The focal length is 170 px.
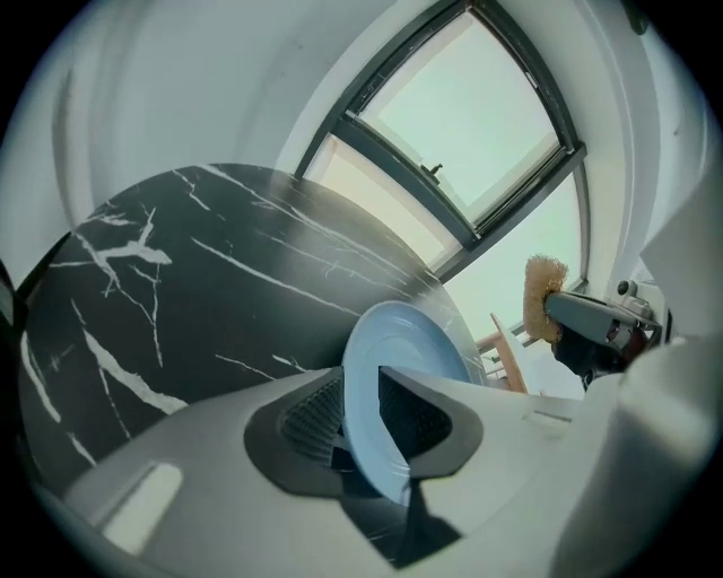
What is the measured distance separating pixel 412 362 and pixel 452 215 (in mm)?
777

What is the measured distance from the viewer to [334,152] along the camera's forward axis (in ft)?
1.93

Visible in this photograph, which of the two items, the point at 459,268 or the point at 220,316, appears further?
the point at 459,268

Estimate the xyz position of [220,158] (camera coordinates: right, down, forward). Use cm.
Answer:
(-36.2, -33.0, 30.4)

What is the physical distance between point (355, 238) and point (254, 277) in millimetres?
241

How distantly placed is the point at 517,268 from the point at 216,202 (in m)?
1.61

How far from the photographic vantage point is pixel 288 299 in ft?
0.59

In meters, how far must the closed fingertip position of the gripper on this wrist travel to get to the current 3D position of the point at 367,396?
0.08

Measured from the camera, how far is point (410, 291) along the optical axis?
375mm

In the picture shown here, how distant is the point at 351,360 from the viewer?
16.2 centimetres

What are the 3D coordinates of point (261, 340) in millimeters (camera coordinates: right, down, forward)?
(-89, 49, 137)

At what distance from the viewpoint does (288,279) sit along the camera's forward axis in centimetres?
19.5

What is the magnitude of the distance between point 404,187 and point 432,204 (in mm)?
155

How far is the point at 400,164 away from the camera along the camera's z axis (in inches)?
23.19

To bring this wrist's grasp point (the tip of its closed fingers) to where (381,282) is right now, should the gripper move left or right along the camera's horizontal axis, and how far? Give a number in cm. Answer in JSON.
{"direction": "right", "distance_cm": 3.1}

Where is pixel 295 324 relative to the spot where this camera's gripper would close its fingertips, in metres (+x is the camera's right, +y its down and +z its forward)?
(-0.075, -0.013, 0.057)

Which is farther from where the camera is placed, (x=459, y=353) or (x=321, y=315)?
(x=459, y=353)

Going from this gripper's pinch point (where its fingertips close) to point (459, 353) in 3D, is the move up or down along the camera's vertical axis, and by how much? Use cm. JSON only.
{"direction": "down", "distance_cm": 6.5}

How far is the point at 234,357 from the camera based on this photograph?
0.374 feet

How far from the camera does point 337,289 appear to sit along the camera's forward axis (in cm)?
23.6

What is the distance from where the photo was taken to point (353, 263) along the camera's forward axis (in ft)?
0.99

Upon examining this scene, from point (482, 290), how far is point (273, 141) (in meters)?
1.49

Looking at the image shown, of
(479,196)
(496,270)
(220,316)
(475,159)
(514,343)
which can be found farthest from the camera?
(496,270)

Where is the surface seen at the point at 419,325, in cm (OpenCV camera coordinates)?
(9.7, 6.6, 26.9)

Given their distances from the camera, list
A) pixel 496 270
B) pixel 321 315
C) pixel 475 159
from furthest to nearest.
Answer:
1. pixel 496 270
2. pixel 475 159
3. pixel 321 315

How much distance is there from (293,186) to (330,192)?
138mm

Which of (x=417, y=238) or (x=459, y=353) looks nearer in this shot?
(x=459, y=353)
